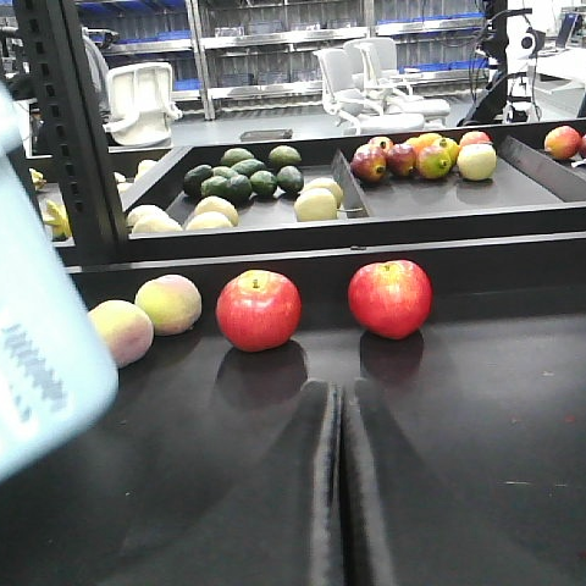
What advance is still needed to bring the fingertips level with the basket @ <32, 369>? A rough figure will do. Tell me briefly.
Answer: About 18 cm.
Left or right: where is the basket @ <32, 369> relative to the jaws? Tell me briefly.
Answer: Left!
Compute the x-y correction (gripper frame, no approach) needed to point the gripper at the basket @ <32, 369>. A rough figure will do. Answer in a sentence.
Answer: Shift 16 cm left and 9 cm down.
